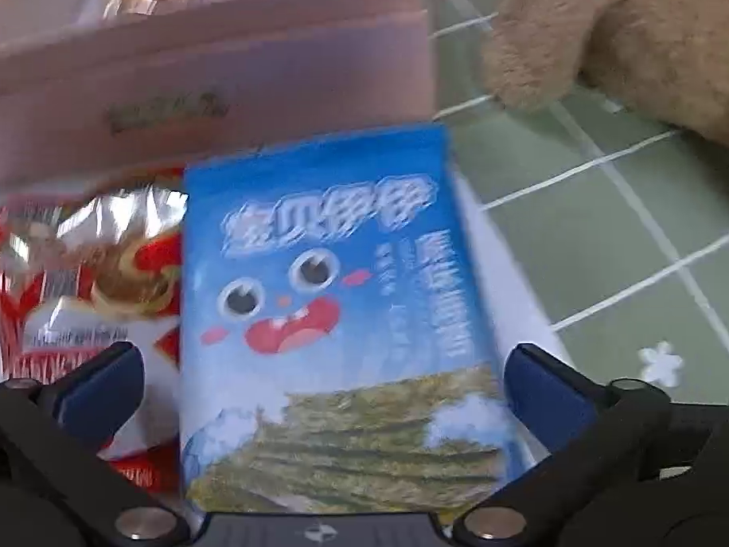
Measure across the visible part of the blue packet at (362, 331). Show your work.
Actual span ≈ 7.2 cm
Edges: (181, 354), (484, 316)
Span in pixels = √((484 − 181)² + (354 − 316)²) = 305 px
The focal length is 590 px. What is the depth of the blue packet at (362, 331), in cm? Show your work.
Depth = focal length × actual span ÷ span in pixels = 590 × 7.2 ÷ 305 = 13.9 cm
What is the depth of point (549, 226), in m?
0.182
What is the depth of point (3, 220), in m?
0.209
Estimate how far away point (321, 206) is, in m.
0.157
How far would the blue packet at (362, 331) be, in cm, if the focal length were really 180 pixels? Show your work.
Depth = focal length × actual span ÷ span in pixels = 180 × 7.2 ÷ 305 = 4.2 cm
